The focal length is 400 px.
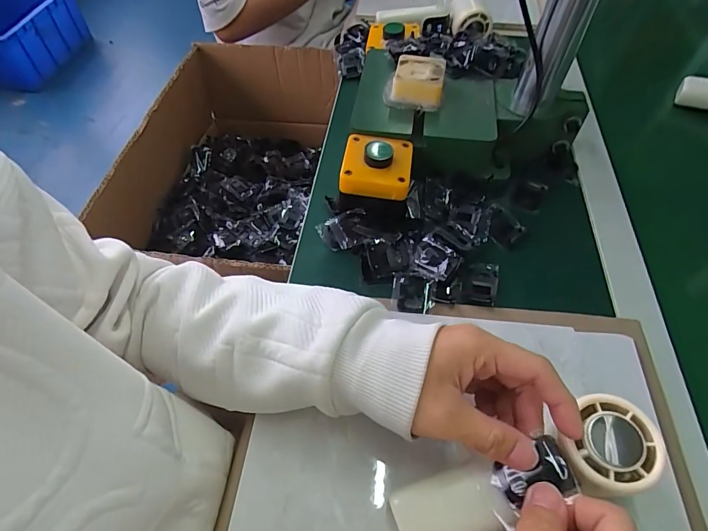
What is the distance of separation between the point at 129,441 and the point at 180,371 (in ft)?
0.237

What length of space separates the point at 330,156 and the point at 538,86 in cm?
23.6

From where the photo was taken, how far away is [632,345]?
327 millimetres

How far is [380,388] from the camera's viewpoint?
234mm

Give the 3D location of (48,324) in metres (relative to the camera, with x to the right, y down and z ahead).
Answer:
(-0.144, 0.028, 0.188)

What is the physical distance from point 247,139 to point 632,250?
68.6cm

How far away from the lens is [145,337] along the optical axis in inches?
11.95

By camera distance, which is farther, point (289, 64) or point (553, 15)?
point (289, 64)

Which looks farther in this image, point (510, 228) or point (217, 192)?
point (217, 192)

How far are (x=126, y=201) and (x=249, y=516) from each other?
554 millimetres

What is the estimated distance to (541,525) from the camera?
200 mm

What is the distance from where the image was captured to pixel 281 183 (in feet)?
2.156

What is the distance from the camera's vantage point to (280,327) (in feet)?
0.887

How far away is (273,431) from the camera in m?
0.290

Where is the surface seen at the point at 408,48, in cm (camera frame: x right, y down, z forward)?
(6.5, -26.2, 48.0)

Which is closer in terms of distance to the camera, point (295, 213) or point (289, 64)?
point (295, 213)

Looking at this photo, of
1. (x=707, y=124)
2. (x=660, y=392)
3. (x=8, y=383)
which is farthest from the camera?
(x=707, y=124)

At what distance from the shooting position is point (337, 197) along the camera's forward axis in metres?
0.427

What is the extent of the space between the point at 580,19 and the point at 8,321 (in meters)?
0.475

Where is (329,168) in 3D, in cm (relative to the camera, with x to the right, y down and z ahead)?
(-2.8, -11.0, 45.2)

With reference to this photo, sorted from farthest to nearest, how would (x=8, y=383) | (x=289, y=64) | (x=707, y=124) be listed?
(x=289, y=64) → (x=707, y=124) → (x=8, y=383)

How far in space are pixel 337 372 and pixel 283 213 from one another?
41.2cm

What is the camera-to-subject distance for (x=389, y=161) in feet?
1.260
